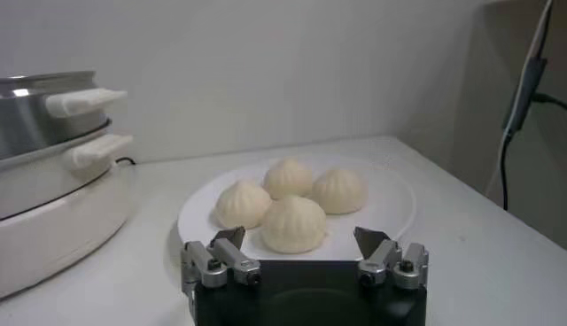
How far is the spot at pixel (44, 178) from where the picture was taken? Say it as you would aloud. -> Twelve inches.
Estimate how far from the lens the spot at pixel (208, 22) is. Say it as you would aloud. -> Twenty-four inches.
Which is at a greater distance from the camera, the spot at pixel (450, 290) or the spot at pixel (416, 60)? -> The spot at pixel (416, 60).
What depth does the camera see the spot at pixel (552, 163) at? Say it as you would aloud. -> Twenty-five inches.
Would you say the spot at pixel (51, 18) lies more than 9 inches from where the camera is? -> Yes.
